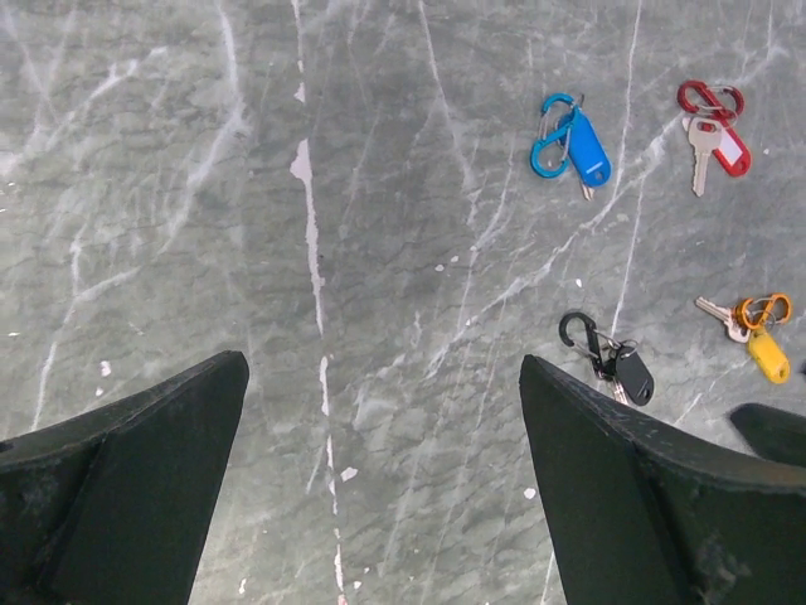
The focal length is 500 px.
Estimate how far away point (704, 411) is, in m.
0.337
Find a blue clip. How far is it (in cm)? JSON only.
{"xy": [561, 97], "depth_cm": 29.5}
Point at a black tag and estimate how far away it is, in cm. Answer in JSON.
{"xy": [631, 372], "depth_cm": 30.9}
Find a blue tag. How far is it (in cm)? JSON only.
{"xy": [586, 151], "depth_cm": 30.2}
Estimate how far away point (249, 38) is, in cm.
24.8
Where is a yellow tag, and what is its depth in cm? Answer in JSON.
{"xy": [762, 347], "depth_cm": 34.9}
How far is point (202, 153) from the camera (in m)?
0.240
